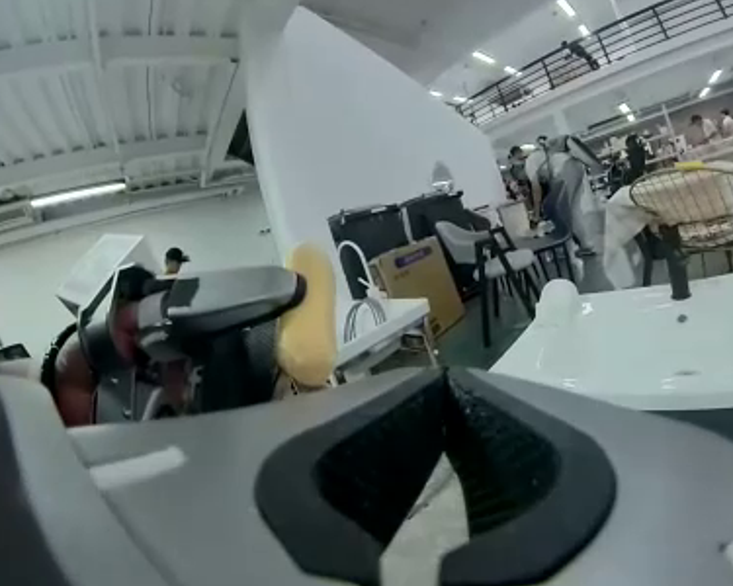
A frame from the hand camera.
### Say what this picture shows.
A tilted view from a gripper shows another gripper-like device holding a yellowish, rounded object in a large indoor workspace with people in the background.

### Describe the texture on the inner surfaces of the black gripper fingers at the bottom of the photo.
Ridged

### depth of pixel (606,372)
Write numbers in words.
forty-two centimetres

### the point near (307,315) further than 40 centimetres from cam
no

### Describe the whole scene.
The camera looks past black gripper fingers into a large, bright indoor space with a white partition, fluorescent lights and an upper level with a railing. On the left, a dark gripper-like device is against an elongated yellowish object, while a glossy white surface is on the right. Chairs, a cardboard box and several people can be seen farther back.

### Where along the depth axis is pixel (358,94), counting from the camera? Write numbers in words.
two hundred seventy-seven centimetres

